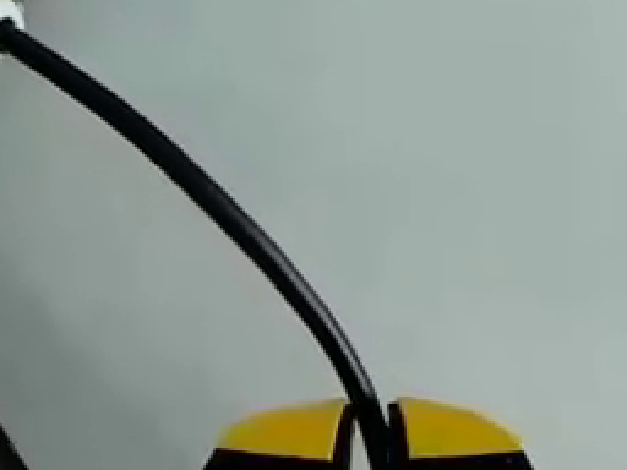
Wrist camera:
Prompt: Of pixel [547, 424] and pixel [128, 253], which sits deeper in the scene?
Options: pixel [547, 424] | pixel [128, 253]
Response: pixel [128, 253]

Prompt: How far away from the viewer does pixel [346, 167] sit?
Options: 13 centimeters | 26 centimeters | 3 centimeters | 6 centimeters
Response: 26 centimeters

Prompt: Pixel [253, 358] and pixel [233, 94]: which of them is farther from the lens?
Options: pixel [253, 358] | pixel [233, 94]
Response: pixel [233, 94]

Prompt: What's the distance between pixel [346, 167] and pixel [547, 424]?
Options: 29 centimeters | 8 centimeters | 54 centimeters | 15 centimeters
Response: 15 centimeters

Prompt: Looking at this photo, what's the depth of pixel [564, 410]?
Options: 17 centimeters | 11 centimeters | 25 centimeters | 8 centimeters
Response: 17 centimeters

